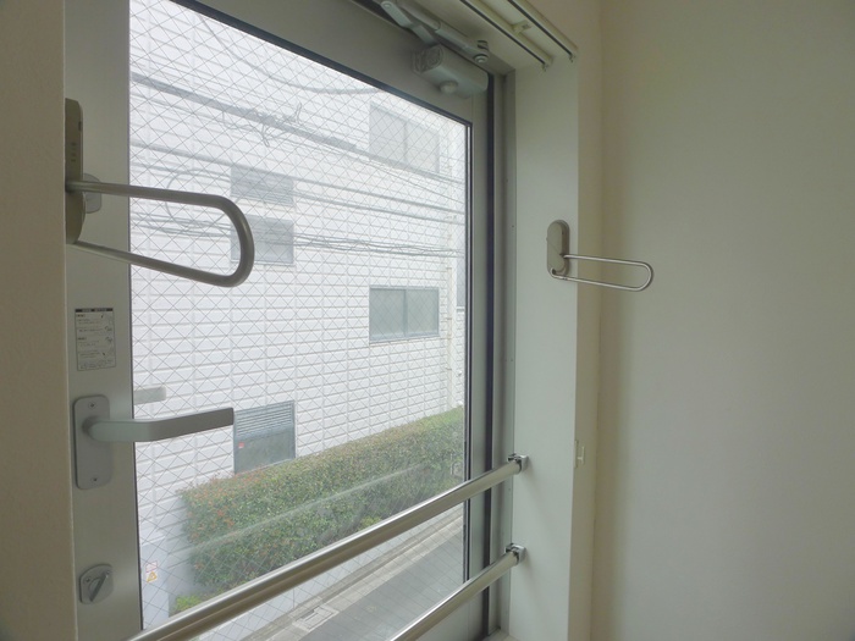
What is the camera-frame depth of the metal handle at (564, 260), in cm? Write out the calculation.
Opposite edges: (546, 232), (651, 284)
Physical size parallel to the image plane ≈ 20.2 cm
Apparent size = √((651 - 546)² + (284 - 232)²) = 117 px
Focal length ≈ 590 px
Depth = focal length · physical size / apparent size = 590 · 20.2 / 117 = 101.9 cm
